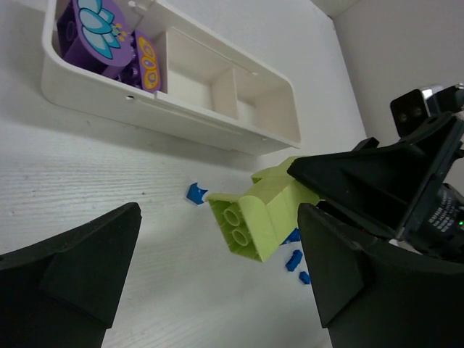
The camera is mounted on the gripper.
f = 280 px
Scanning the photo from left to right, which object comes up first: the yellow-green lego at (257, 220) or the purple lego at (94, 36)?
=> The purple lego.
Which direction, right or left, would the yellow-green lego at (257, 220) need to go to end up on the other side of the purple lego at (94, 36) as seen by the camera?
=> Left.
If a waterline drawn on the image rose steadily from its bottom edge, which of the yellow-green lego at (257, 220) or the purple lego at (94, 36) would it reach first?
=> The yellow-green lego.
